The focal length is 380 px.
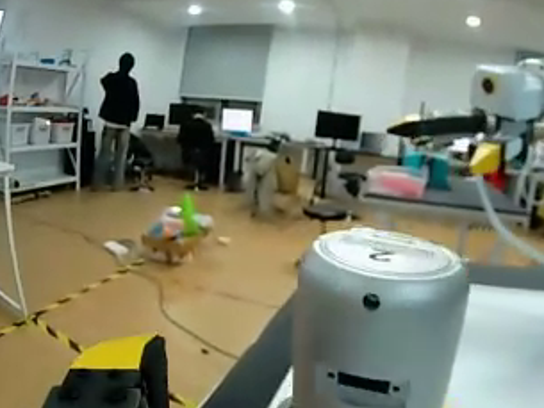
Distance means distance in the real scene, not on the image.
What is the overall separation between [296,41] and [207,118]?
5.815 ft

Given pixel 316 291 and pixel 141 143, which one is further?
pixel 141 143

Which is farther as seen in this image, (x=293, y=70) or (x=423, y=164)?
(x=293, y=70)

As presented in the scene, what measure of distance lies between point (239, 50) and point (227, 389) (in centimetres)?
559.7

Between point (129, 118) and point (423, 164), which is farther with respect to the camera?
point (129, 118)

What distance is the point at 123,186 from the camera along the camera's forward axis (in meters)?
4.898

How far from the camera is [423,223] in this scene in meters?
3.777

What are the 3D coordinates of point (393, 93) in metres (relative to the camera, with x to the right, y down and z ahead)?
(1.597, -1.506, 4.769)

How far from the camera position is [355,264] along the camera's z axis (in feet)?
0.289

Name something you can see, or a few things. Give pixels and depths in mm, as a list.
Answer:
- probe (377, 364): 84 mm

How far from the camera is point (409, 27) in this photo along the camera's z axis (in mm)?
4358

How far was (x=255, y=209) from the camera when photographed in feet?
13.100

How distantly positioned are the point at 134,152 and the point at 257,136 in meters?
1.816

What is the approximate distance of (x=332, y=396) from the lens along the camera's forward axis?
0.091 m

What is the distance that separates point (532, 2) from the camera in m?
2.723

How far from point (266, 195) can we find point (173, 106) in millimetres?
2897

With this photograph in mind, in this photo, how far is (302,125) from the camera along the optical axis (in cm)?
528.9

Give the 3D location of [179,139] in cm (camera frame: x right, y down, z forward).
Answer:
(-136.6, -87.6, 529.3)
